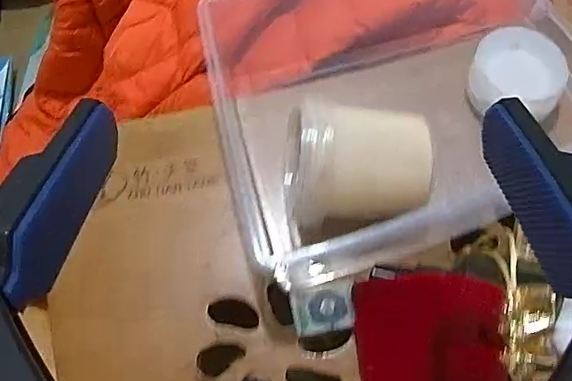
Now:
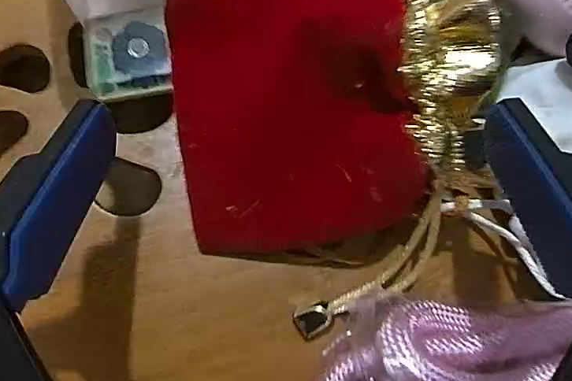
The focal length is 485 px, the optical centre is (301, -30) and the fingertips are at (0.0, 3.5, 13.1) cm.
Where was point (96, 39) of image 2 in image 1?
[298, 302]
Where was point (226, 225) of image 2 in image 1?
out of view
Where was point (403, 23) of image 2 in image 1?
[501, 306]
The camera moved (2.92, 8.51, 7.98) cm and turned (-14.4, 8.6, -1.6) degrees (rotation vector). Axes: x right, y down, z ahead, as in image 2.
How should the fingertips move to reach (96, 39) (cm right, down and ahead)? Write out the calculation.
Same point in image 1: (298, 302)
Lens distortion: too large to triangulate
Depth ≈ 14.7 cm
Right of the camera ≈ -6.7 cm
Down from the camera ≈ 2.3 cm
From the fingertips = (right, down, depth) - fingertips = (-6.7, 2.3, 14.7) - (0.0, 3.5, 13.1) = (-6.7, -1.2, 1.6) cm
Would closing now pinch that exact spot? no
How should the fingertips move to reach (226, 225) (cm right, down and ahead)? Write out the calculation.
Same point in image 1: out of view, so can't triangulate
Depth ≈ 12.0 cm
Right of the camera ≈ -2.1 cm
Down from the camera ≈ 7.1 cm
From the fingertips = (right, down, depth) - fingertips = (-2.1, 7.1, 12.0) - (0.0, 3.5, 13.1) = (-2.1, 3.6, -1.1) cm
Would closing now pinch that exact spot? no
